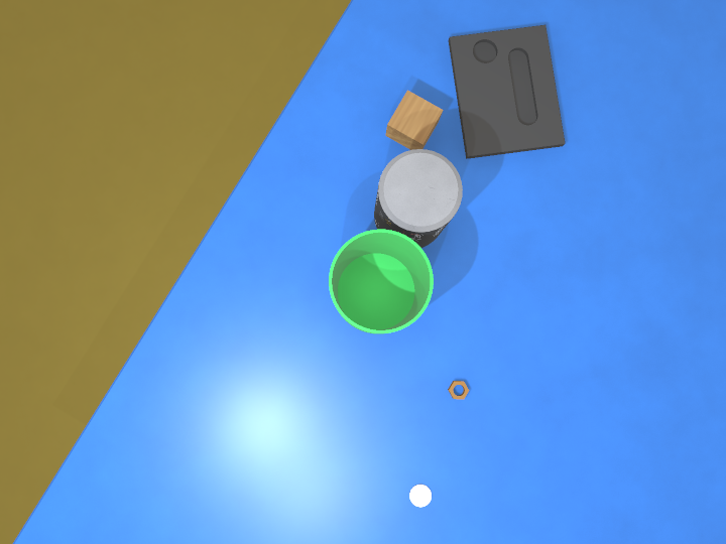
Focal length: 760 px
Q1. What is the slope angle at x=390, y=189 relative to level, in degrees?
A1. 0

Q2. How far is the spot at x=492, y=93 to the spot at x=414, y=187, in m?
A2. 0.18

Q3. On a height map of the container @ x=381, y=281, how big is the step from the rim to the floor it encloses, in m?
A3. 0.12

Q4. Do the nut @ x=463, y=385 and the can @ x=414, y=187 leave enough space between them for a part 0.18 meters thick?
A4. No.

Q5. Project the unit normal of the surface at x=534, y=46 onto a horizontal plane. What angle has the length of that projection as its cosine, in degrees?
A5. 90

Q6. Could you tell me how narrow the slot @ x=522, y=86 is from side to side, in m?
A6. 0.02

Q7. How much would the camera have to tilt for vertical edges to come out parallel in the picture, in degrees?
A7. 85

